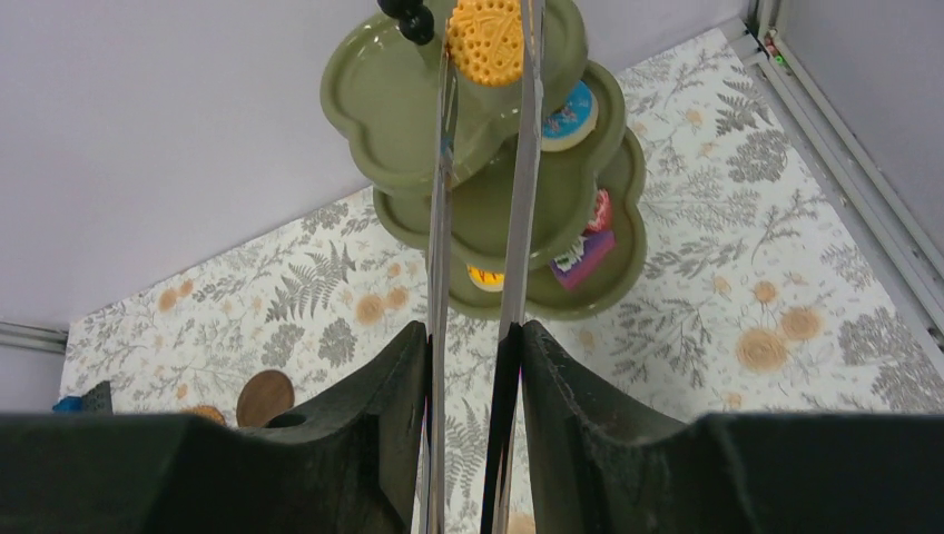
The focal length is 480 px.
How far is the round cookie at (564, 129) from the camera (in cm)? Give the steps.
Actual size ≈ 5.7 cm
Opposite edges: (546, 150), (594, 97)
Size in the image = √((594 - 546)² + (150 - 97)²) = 72 px
Depth = focal length · actual size / size in the image = 480 · 5.7 / 72 = 38.0 cm
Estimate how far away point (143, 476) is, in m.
0.032
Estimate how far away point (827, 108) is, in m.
0.490
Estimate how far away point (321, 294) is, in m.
0.642
